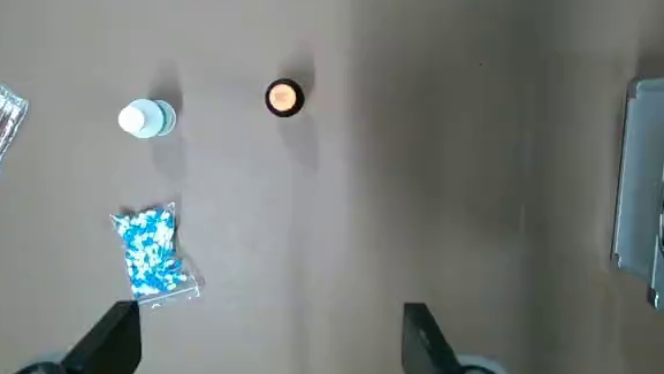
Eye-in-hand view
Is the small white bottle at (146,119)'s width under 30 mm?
No

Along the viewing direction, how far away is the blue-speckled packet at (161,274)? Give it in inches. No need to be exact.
24 in

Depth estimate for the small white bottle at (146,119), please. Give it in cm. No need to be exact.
51 cm

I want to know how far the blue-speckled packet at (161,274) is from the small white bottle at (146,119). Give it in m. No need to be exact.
0.23 m

